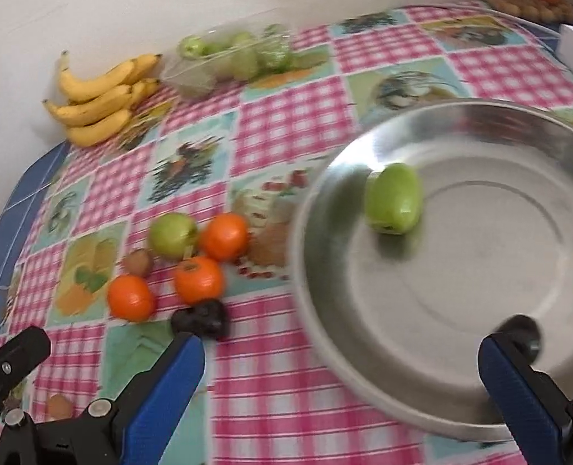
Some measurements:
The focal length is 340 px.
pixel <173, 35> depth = 48.9 cm.
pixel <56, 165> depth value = 57.5 cm.
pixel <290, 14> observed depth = 46.5 cm.
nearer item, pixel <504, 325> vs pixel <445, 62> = Pixel <504, 325>.
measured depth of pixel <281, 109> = 35.3 cm.
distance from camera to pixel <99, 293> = 29.9 cm.
